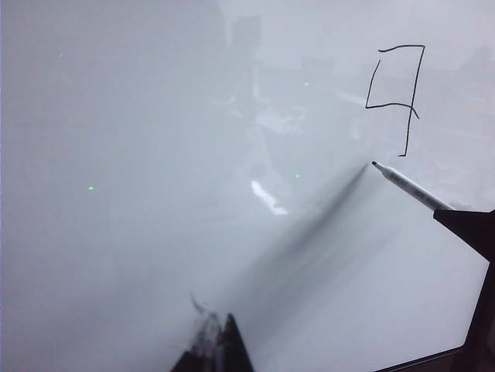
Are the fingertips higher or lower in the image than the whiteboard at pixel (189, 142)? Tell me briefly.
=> The fingertips are lower in the image.
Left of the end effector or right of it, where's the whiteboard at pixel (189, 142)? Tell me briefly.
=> Left, I think.
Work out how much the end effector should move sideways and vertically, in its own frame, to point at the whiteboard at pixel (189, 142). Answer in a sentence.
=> Move 5.8 cm left and 5.2 cm down.
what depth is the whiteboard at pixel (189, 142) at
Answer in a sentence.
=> That's 35.1 cm.
